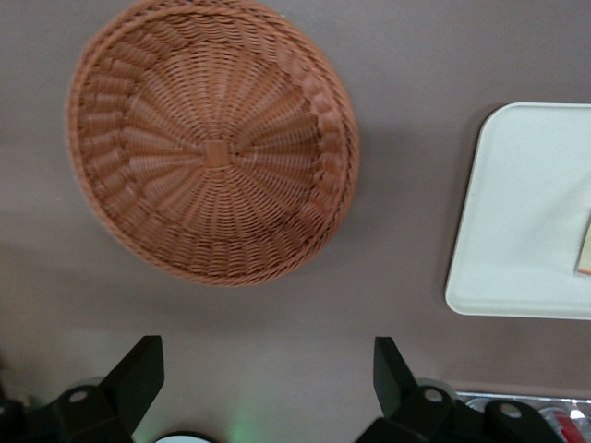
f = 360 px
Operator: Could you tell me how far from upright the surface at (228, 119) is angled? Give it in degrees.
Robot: About 89°
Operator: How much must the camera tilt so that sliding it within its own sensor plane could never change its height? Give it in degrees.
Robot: About 24°
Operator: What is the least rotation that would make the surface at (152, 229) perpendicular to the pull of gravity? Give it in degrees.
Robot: About 55°
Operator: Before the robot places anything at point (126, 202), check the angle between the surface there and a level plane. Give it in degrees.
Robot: About 57°
